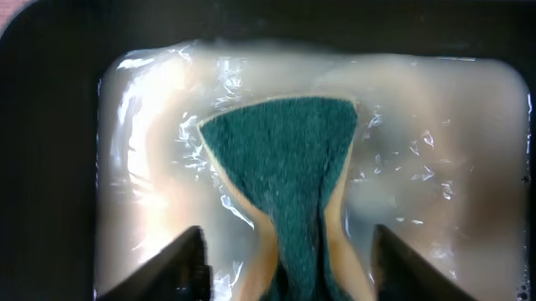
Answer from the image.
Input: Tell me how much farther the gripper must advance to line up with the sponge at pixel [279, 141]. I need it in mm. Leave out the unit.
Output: 9
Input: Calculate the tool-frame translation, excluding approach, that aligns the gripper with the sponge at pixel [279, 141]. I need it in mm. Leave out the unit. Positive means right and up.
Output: (-2, 31)
